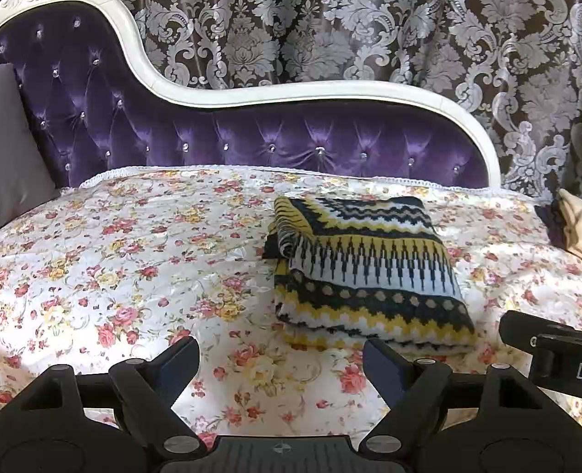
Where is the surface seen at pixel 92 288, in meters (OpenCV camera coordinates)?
(-0.231, 0.057, 0.346)

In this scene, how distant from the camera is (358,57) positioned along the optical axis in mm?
585

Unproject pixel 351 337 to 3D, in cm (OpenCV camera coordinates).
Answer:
(5.4, 8.8, 28.8)

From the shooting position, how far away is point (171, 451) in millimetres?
54

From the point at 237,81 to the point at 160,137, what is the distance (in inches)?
7.85

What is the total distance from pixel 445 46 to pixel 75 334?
0.748 metres

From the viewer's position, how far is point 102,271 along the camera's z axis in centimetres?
37.2

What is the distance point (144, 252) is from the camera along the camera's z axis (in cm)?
41.0

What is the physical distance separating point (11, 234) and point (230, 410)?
0.486 metres

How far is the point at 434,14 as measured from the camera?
1.727ft

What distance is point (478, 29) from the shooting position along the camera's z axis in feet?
1.642

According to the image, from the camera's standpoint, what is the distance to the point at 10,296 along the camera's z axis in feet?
1.061

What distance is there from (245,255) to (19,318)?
0.298 metres

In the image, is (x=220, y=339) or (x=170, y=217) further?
(x=170, y=217)

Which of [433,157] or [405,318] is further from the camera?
[433,157]

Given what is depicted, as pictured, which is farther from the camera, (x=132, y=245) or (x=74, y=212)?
(x=74, y=212)

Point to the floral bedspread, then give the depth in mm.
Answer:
[111, 280], 359 mm

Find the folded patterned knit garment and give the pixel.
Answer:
[366, 276]

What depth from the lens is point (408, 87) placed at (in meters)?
0.597
